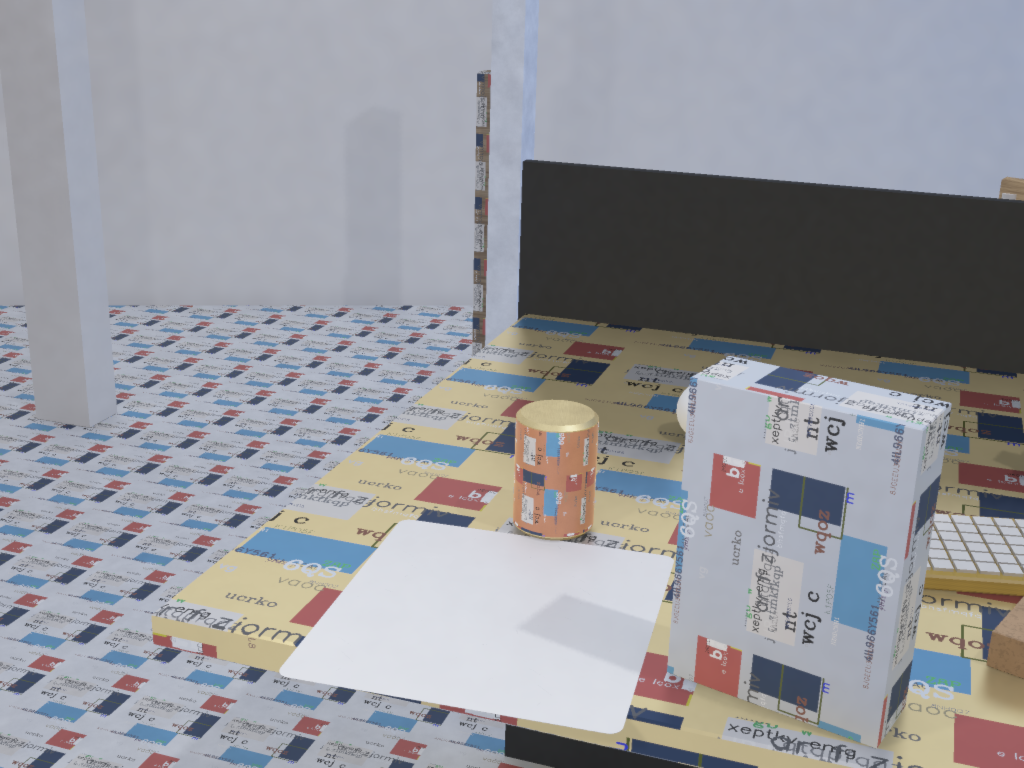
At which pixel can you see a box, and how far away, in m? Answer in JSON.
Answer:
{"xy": [804, 542], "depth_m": 0.831}

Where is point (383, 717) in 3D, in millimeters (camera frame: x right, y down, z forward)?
(-221, 574, 2161)

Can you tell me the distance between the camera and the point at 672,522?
116.6cm

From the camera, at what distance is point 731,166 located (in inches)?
179.37

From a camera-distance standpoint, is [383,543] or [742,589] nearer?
[742,589]

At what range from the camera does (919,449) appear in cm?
77.0

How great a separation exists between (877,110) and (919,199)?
10.335 feet

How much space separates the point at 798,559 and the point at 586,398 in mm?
659

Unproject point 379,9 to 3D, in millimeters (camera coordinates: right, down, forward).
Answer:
(-449, -1269, 4258)

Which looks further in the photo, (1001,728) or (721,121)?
(721,121)

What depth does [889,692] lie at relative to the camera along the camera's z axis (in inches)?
32.98

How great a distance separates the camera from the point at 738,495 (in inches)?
33.48

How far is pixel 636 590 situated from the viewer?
104.0 cm

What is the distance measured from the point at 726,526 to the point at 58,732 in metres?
1.603

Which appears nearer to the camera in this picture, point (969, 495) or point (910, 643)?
point (910, 643)

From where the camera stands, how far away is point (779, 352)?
167.1cm

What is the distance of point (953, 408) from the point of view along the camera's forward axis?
148.3 centimetres

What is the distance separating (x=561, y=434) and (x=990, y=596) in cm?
38.2
